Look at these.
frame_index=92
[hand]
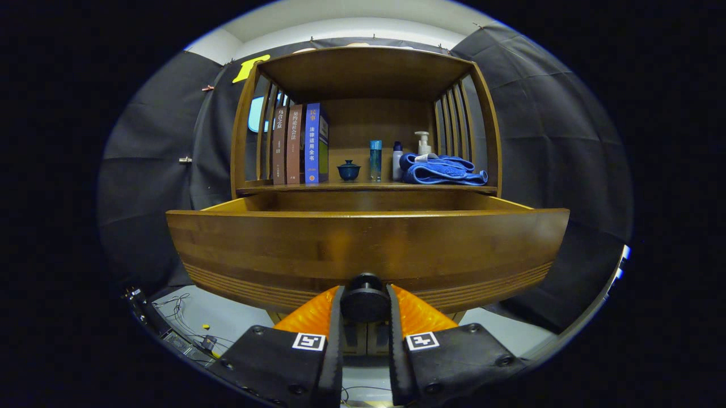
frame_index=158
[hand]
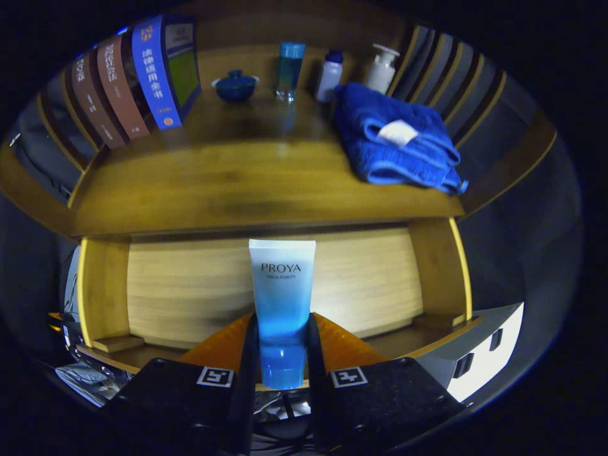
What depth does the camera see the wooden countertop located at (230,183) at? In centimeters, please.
About 19.7 centimeters.

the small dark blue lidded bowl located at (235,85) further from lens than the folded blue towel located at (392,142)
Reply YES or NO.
YES

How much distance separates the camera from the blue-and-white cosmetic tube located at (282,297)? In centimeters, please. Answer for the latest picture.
11.1 centimeters or so.

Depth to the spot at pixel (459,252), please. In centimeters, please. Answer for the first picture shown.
Its depth is about 13.8 centimeters.

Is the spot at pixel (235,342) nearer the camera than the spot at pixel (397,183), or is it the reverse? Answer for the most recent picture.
The spot at pixel (235,342) is nearer the lens.

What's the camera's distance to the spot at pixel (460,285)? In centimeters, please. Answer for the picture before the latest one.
Approximately 14.5 centimeters.

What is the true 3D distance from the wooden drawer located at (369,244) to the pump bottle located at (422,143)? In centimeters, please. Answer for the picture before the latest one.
Roughly 51.9 centimeters in a straight line.

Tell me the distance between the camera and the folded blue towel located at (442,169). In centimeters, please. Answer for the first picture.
I'd estimate 34.8 centimeters.

